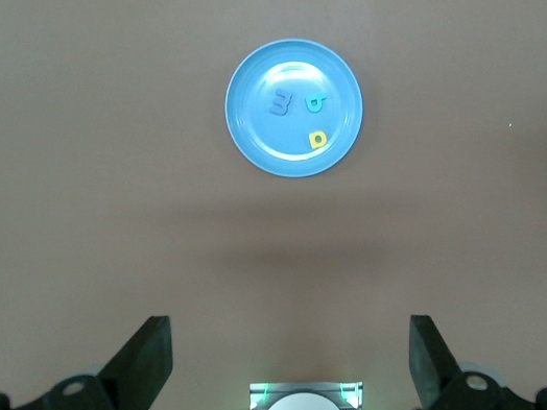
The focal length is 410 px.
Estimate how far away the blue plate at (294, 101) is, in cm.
59.3
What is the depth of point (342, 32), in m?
0.592
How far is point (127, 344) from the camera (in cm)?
12.6
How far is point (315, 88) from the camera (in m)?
0.596
